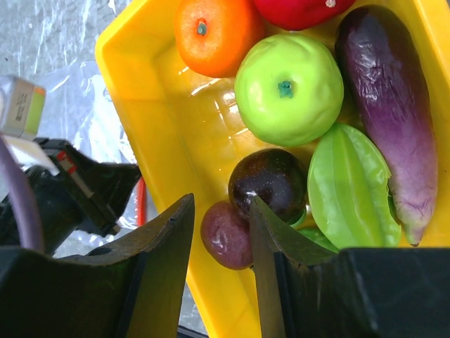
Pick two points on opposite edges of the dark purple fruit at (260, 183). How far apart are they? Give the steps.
Physical span ~ 6.1 cm
Opposite edges: (229, 180), (306, 188)
Span in pixels = sqrt((306 - 229)**2 + (188 - 180)**2) = 77 px
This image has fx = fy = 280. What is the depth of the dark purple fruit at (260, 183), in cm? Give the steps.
Depth = focal length * physical span / span in pixels = 280 * 6.1 / 77 = 22.2 cm
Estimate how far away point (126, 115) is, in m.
0.258
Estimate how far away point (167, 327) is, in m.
0.093
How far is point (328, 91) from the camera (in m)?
0.170
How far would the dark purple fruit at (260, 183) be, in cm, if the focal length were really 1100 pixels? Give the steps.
Depth = focal length * physical span / span in pixels = 1100 * 6.1 / 77 = 87.1 cm
